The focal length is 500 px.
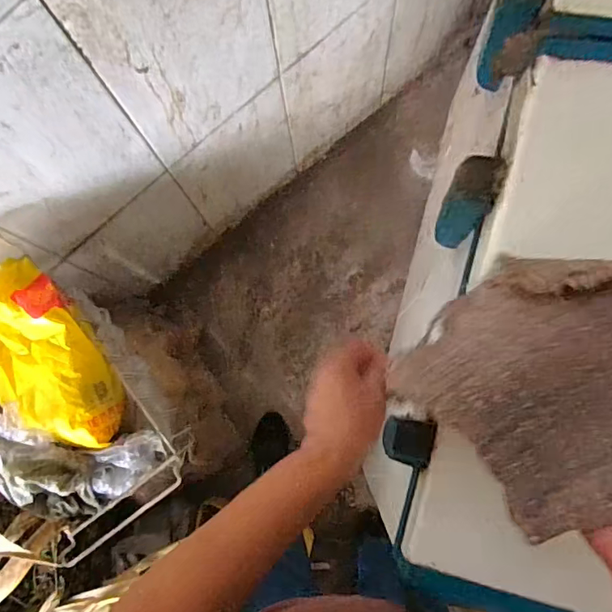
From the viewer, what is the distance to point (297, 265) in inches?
51.85

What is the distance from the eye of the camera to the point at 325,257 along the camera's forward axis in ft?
4.323

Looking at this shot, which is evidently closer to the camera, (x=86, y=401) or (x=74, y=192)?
(x=86, y=401)

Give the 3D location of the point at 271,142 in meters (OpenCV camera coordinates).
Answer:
(-0.080, -0.322, 1.110)

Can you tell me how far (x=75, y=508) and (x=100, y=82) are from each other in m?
0.614

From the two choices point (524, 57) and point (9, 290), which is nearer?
point (524, 57)

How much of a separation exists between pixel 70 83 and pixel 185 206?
0.456 m

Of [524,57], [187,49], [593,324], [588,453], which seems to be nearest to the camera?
[588,453]

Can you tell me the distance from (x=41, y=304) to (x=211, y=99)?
434mm

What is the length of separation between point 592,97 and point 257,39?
1.700 feet

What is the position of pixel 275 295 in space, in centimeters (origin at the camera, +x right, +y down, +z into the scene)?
(-8.6, -1.4, 130.6)

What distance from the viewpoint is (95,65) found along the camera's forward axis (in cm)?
66.8

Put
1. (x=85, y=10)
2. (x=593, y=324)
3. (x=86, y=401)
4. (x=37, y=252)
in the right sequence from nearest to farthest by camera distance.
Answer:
(x=593, y=324), (x=85, y=10), (x=86, y=401), (x=37, y=252)

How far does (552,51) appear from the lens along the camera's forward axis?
0.515m

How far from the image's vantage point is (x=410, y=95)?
1.353m

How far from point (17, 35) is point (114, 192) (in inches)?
13.44

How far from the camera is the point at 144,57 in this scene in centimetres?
71.1

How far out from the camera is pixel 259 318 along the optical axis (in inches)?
50.82

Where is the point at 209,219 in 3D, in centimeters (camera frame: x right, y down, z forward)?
(-23.4, -18.8, 120.9)

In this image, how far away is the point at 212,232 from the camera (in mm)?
1274

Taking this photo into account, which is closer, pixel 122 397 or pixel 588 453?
pixel 588 453

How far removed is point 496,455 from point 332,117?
1.055 m

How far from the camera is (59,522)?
27.42 inches
